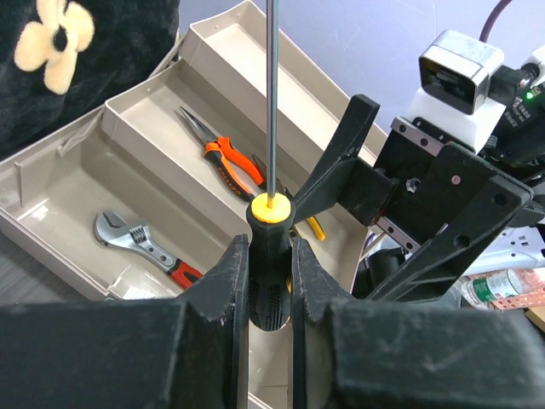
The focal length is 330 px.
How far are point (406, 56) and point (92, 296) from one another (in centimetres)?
67.5

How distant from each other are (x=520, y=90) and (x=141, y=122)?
392 mm

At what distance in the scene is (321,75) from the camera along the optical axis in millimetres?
538

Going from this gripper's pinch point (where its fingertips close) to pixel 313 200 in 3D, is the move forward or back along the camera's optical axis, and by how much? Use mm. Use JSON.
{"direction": "forward", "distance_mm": 123}

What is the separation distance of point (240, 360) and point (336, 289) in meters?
0.030

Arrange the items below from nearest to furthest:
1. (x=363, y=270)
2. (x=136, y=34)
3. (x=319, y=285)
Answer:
(x=319, y=285) → (x=136, y=34) → (x=363, y=270)

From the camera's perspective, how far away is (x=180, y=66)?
46.4 centimetres

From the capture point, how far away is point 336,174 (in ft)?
0.884

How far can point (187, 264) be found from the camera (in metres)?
0.492

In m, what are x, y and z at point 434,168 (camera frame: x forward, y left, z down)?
(0.235, -0.115, -0.027)

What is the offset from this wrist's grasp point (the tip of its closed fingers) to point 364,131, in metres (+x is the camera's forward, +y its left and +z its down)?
(0.109, -0.073, -0.074)

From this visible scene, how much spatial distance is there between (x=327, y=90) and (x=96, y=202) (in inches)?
15.54

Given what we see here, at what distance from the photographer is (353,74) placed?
714 millimetres

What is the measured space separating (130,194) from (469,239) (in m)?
0.452

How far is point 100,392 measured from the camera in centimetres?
2.9

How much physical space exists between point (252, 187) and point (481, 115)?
1.025 feet

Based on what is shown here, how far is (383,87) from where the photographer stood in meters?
0.709

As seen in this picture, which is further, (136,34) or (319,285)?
(136,34)

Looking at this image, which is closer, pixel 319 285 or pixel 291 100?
pixel 319 285

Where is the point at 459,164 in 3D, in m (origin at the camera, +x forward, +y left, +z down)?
(0.222, -0.125, -0.028)

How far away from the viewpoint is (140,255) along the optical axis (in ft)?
1.549

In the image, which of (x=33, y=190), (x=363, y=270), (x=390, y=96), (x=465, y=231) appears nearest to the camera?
(x=465, y=231)

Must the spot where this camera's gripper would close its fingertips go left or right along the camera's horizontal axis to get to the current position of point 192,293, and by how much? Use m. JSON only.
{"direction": "left", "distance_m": 0.018}

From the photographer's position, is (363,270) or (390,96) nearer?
(363,270)

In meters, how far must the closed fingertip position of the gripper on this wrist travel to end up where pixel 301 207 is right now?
0.120

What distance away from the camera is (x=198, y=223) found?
21.27 inches

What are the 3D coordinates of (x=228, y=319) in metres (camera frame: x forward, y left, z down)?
(0.063, 0.008, 0.022)
